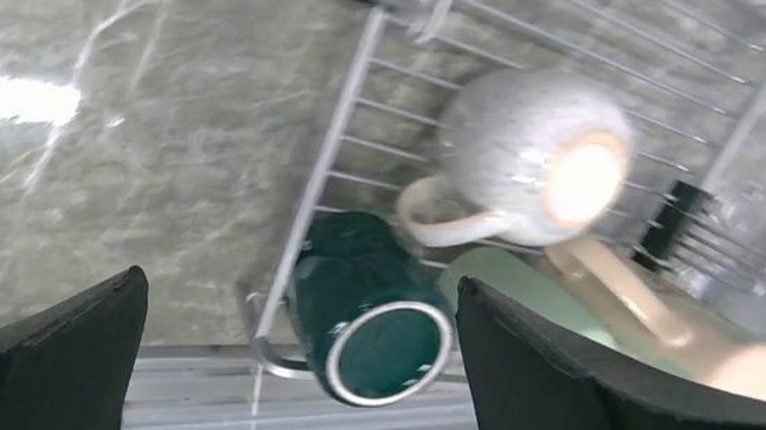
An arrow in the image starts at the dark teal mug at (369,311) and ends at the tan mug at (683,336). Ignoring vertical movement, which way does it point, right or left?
right
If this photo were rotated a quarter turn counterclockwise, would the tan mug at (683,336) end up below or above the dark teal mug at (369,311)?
above
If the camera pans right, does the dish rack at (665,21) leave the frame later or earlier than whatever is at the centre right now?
later
